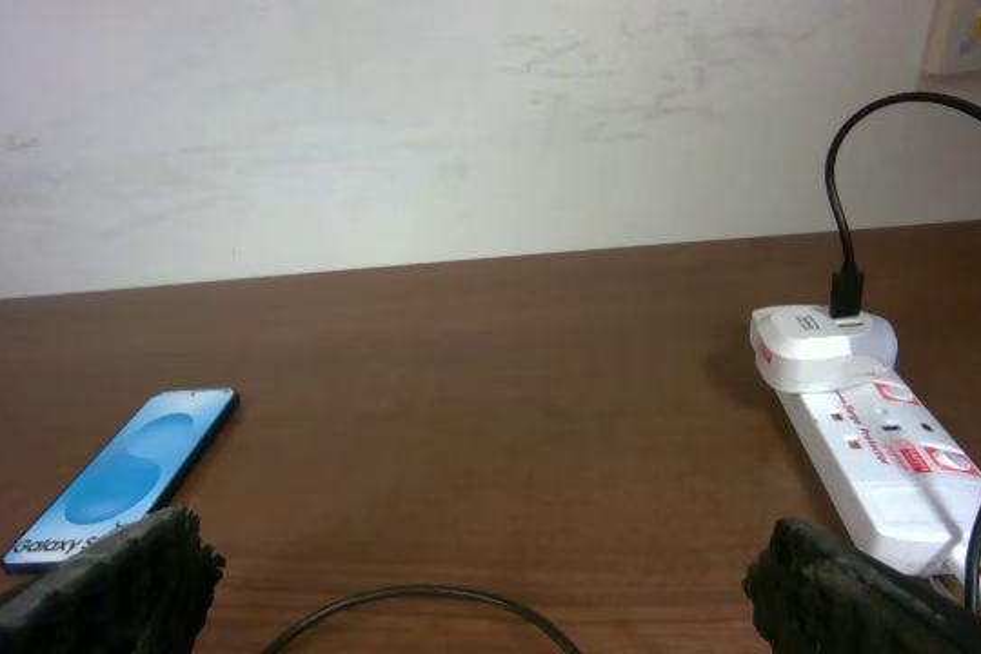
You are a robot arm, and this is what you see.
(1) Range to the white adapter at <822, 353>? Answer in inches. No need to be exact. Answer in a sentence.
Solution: The white adapter at <822, 353> appears at a camera distance of 13 in.
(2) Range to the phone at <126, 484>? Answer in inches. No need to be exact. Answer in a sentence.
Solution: The phone at <126, 484> appears at a camera distance of 14 in.
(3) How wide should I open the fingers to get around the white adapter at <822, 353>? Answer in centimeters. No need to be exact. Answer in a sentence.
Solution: The breadth of the white adapter at <822, 353> is about 5 cm.
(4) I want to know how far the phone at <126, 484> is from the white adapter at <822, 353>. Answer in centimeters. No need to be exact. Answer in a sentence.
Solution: The estimated distance from the white adapter at <822, 353> to the phone at <126, 484> is 42 cm.
